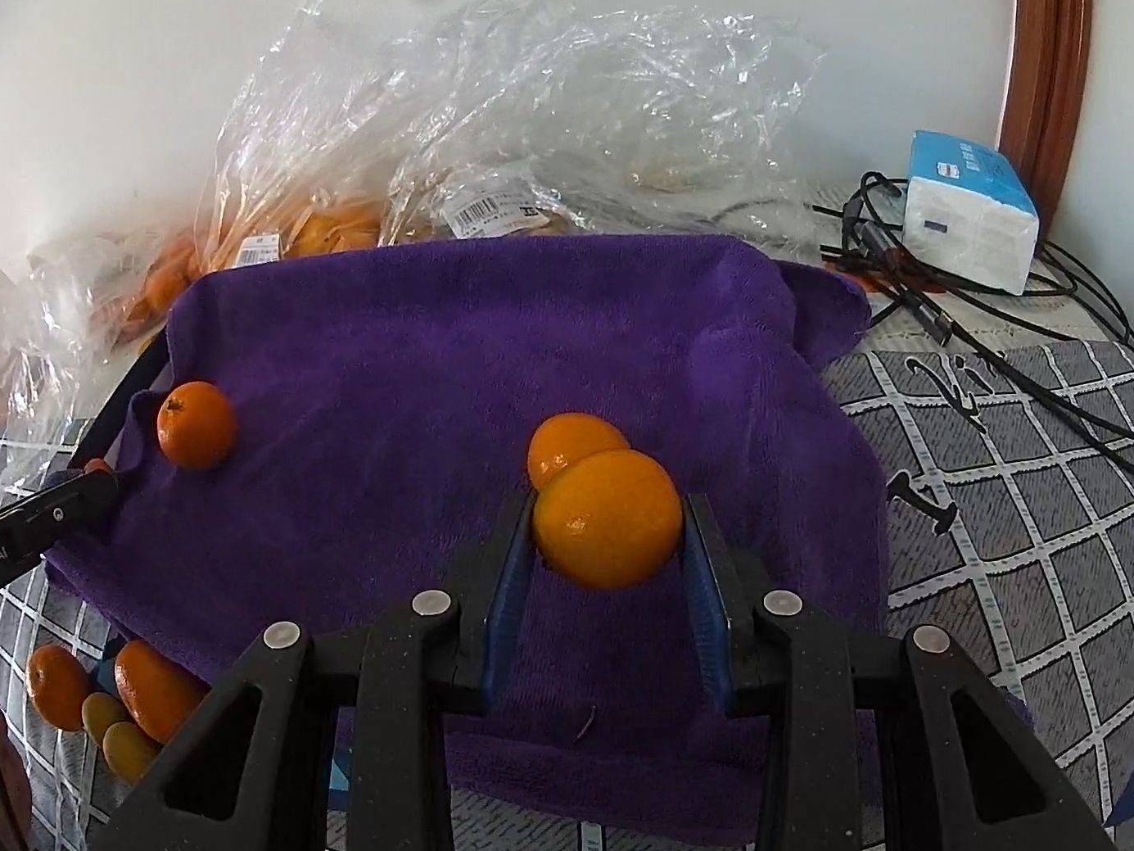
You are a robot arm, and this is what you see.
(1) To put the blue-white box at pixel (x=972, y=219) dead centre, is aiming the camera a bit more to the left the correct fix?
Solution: no
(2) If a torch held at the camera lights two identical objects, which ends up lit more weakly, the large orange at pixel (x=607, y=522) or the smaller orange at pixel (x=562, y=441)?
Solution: the smaller orange
